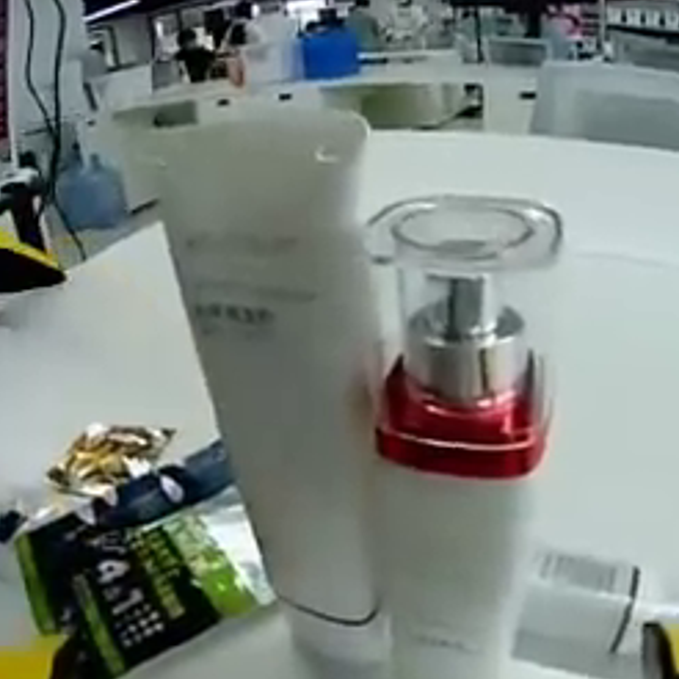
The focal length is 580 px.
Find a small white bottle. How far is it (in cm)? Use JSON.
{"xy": [462, 423], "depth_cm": 11.6}
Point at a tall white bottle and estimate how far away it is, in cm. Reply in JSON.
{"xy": [260, 194], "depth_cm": 11.8}
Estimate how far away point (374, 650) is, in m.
0.20
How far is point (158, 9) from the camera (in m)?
4.57
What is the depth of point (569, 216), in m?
0.60
